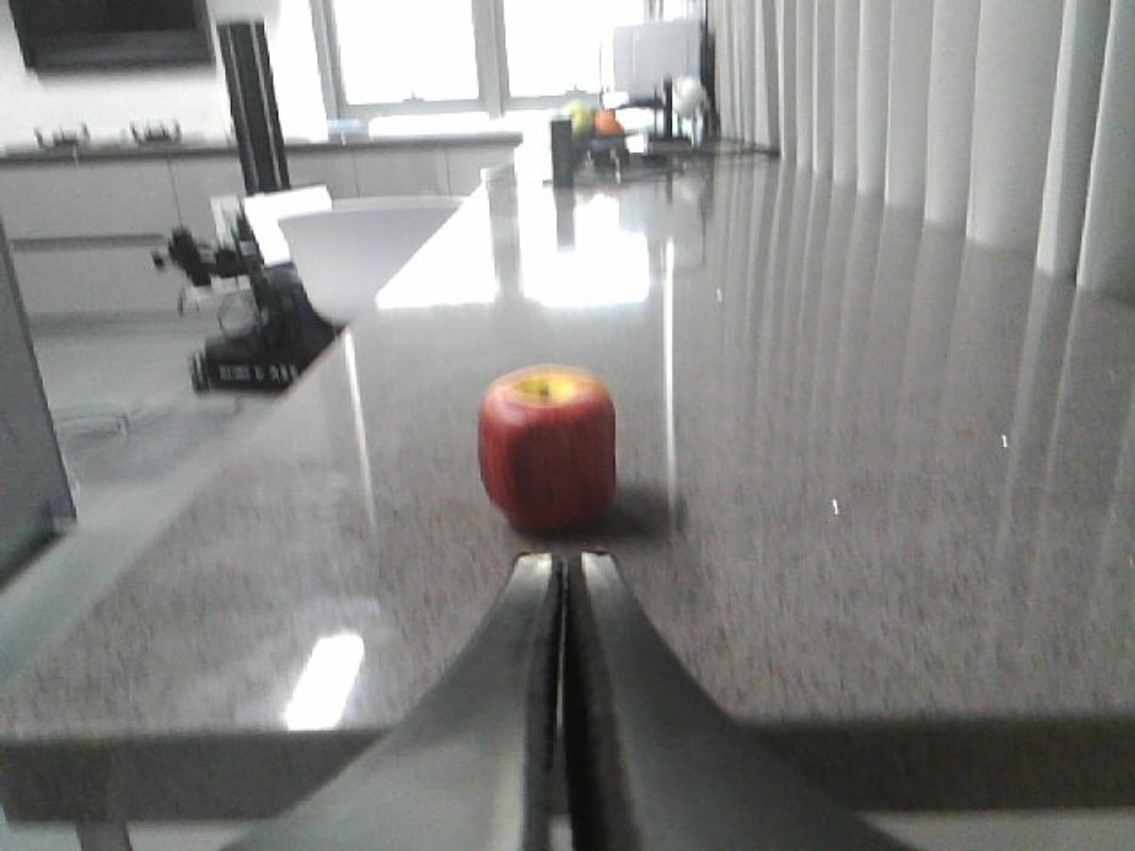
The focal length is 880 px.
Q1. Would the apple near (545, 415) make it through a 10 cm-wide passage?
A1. Yes

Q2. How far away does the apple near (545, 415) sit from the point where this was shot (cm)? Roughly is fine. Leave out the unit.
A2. 40

